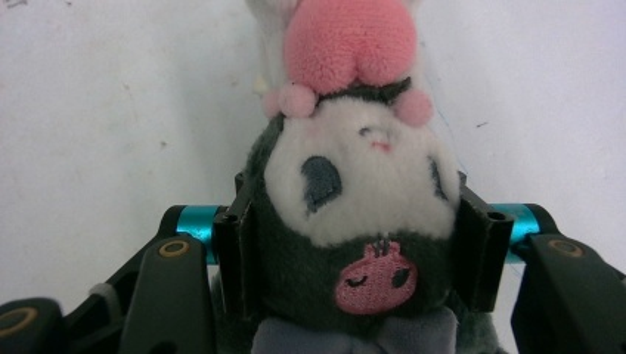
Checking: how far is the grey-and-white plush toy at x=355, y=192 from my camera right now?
The camera is 5.6cm from the grey-and-white plush toy at x=355, y=192.
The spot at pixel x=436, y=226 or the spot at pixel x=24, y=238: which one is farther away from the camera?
The spot at pixel x=24, y=238, by depth.
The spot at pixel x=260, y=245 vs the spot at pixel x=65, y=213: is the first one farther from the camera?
no
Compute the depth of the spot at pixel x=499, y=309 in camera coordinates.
I'd estimate 9.9cm.
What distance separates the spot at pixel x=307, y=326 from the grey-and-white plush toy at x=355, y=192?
Looks like 2.8cm.
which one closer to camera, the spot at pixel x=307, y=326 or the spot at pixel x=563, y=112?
The spot at pixel x=307, y=326 is closest.
